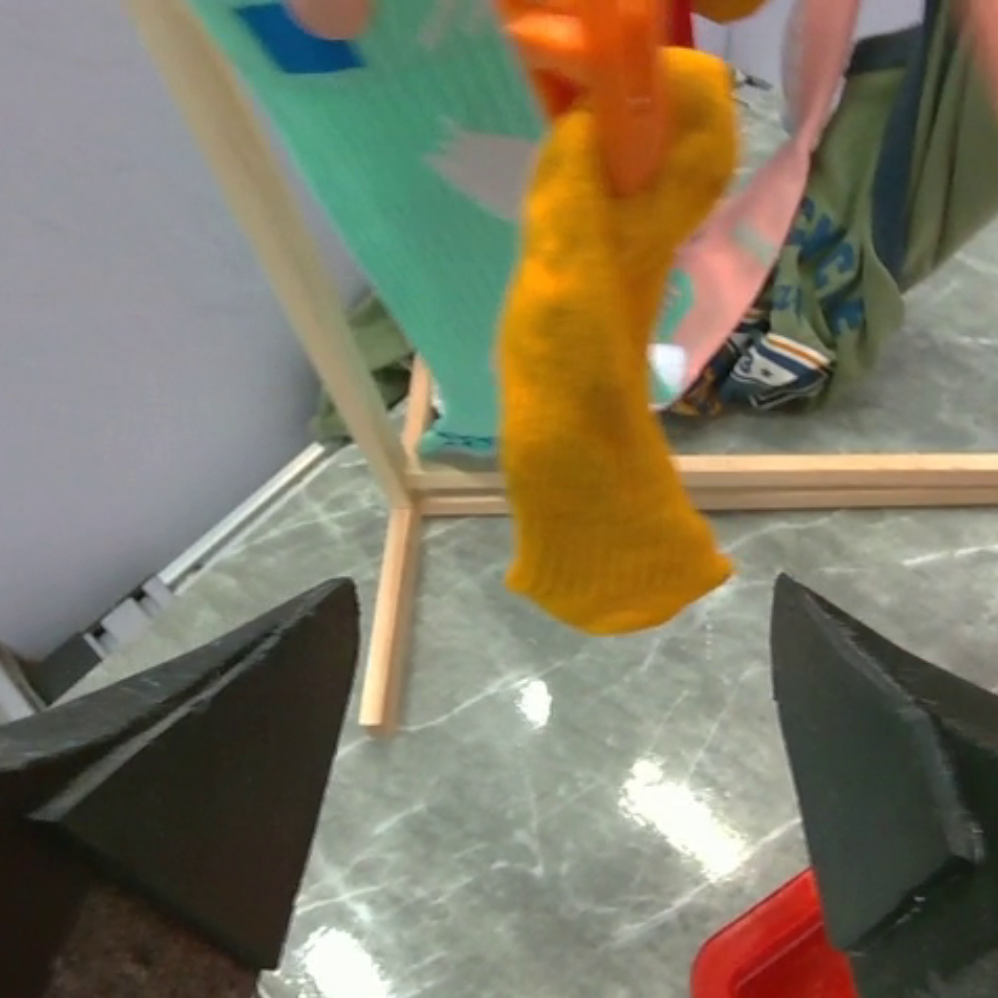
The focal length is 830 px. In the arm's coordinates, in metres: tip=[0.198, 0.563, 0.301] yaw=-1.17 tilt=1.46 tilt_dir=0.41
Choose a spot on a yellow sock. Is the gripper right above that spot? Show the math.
Yellow sock: pixel (617, 550)
Spot straight below the gripper: (637, 870)
Gap right in the picture ≈ 0.010 m, ignoring height (the point only appears left of the landing spot because of the viewpoint)
Gap up in the picture ≈ 0.022 m
Picture right, in the arm's axes = (cos(yaw), sin(yaw)) = (cos(-1.17), sin(-1.17)) = (0.390, -0.921)
Picture up, in the arm's axes = (-sin(yaw), cos(yaw)) = (0.921, 0.390)
Move = gap right * picture right + gap up * picture up = 0.010 * (0.390, -0.921) + 0.022 * (0.921, 0.390) = (0.024, -0.001) m
New position = tip + move = (0.198, 0.563) + (0.024, -0.001) = (0.222, 0.562) m
Length of the move = sqrt(0.024^2 + (-0.001)^2) = 0.024 m
Lined up (within 0.02 m)? 0.024 >= 0.02, so no
